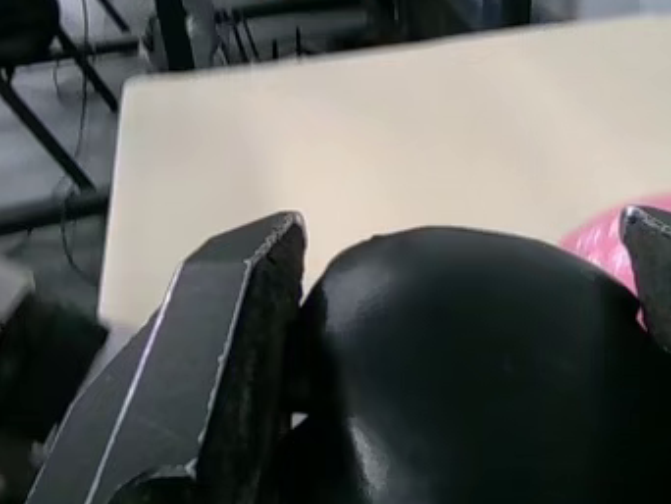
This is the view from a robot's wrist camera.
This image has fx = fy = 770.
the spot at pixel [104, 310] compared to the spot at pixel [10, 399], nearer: the spot at pixel [10, 399]
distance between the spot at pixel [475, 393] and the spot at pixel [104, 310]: 0.480 m
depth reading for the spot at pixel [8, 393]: 0.326 m
